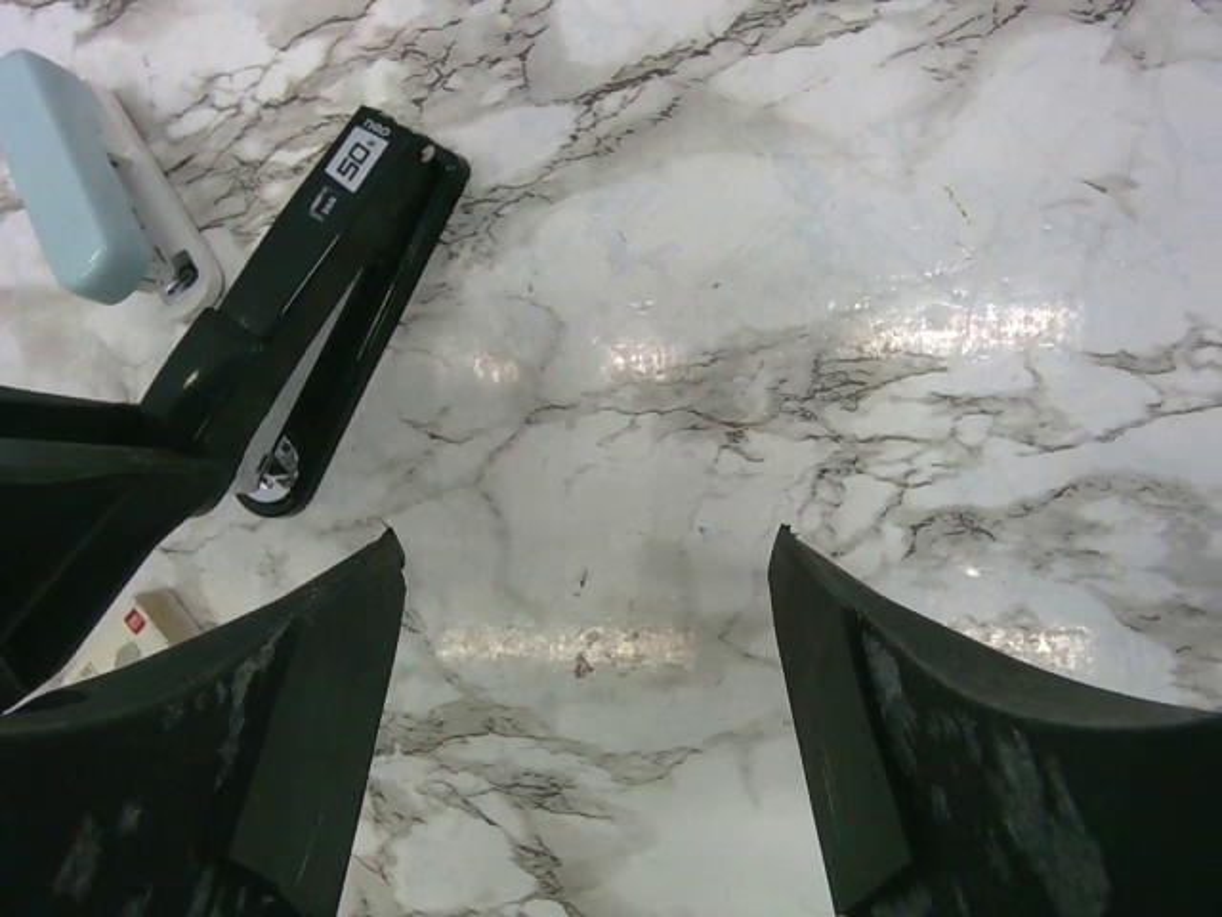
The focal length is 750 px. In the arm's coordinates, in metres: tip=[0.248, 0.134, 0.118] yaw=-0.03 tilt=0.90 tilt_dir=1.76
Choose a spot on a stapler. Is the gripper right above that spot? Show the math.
Stapler: pixel (117, 234)
Going straight down, the gripper lands at: (682, 521)
Offset right in the picture ≈ -0.180 m
Offset up in the picture ≈ 0.098 m
Picture right, in the arm's axes = (cos(yaw), sin(yaw)) = (cos(-0.03), sin(-0.03)) = (1.000, -0.030)
Picture up, in the arm's axes = (-sin(yaw), cos(yaw)) = (0.030, 1.000)
Move = offset right × picture right + offset up × picture up = -0.180 × (1.000, -0.030) + 0.098 × (0.030, 1.000) = (-0.177, 0.103) m
Target = tip + move = (0.248, 0.134) + (-0.177, 0.103) = (0.071, 0.237) m
Distance to move = √((-0.177)² + 0.103²) = 0.205 m
Lined up (within 0.02 m)? 0.205 ≥ 0.02, so no
